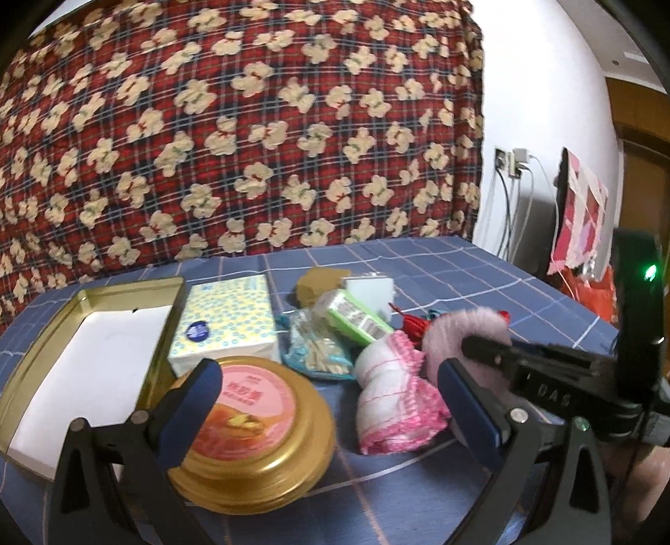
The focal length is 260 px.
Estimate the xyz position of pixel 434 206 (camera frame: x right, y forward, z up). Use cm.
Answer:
(26.9, 65.5, 18.1)

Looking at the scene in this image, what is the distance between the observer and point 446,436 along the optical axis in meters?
0.159

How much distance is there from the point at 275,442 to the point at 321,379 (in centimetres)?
11.0

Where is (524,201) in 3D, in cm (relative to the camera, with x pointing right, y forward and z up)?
(70.9, 76.1, 27.5)

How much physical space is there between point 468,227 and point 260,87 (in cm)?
65.3

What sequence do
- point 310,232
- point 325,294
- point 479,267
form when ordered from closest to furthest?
1. point 325,294
2. point 479,267
3. point 310,232

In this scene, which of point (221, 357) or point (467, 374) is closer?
point (467, 374)

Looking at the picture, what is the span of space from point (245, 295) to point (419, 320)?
0.598 ft

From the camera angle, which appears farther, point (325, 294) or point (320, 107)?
point (320, 107)

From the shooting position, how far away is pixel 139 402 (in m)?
0.119

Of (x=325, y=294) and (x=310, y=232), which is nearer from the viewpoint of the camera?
(x=325, y=294)

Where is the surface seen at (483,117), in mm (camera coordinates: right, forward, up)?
(417, 548, 441)

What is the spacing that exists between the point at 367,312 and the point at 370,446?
11.7cm

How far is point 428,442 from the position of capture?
0.156 metres

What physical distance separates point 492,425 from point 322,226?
0.542m

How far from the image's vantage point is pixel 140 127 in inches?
12.58

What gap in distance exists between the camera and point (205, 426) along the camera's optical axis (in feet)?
0.371

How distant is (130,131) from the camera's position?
1.028 feet

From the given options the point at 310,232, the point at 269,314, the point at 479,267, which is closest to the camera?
the point at 269,314

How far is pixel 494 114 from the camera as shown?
628mm

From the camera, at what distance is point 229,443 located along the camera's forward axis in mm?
106

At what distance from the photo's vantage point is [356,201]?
1.895 ft

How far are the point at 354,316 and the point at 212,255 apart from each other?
402mm
